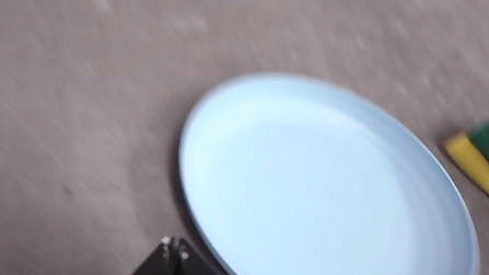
Question: Quick check: fingertips to the plate at x=321, y=203, along the approach axis, how far? A rough figure will do.
Answer: 7 inches.

Question: Looking at the image, does the plate at x=321, y=203 sit to the right of the end effector?
Answer: Yes.

